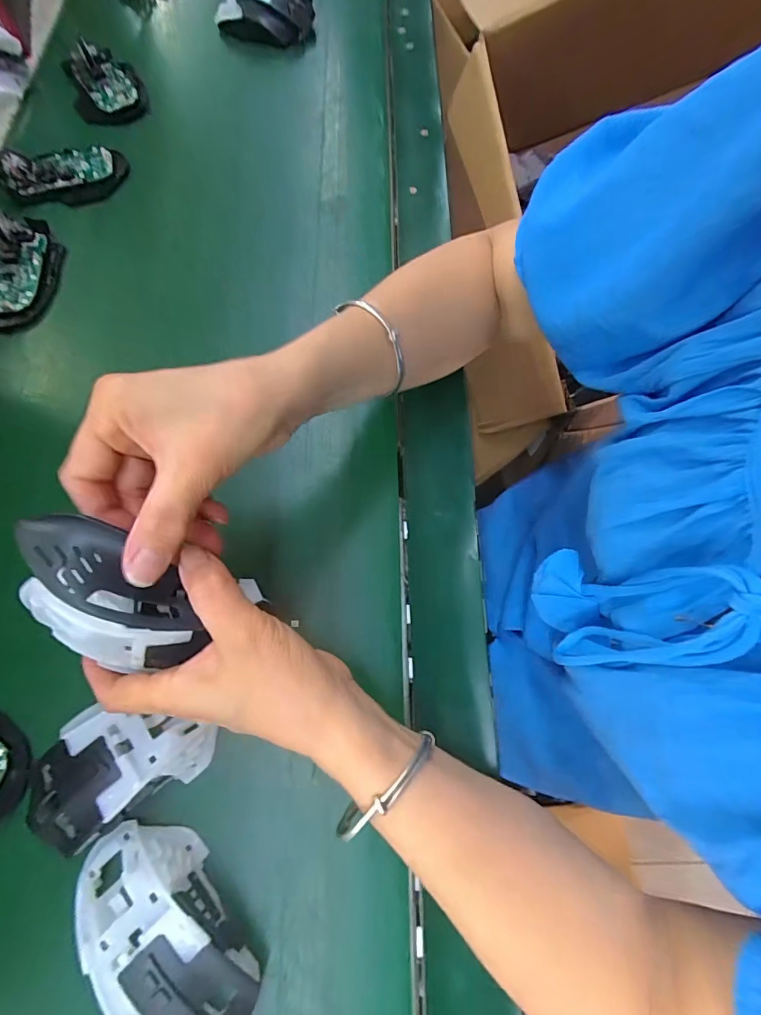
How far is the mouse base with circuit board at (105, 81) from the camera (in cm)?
48.7
